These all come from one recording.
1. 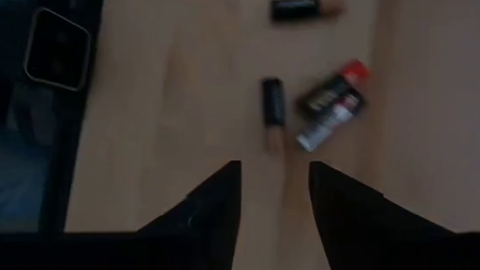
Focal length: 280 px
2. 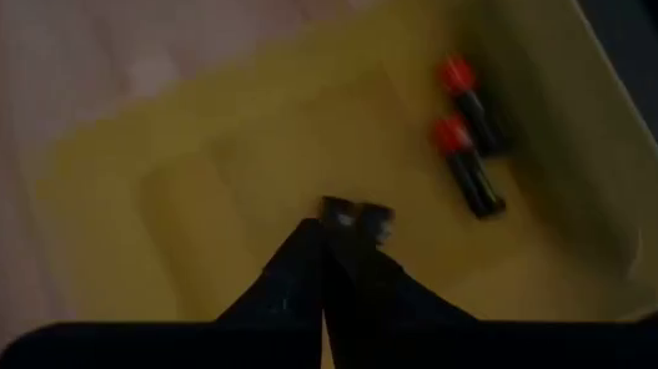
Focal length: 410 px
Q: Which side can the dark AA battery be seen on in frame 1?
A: right
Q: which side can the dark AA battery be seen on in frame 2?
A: right
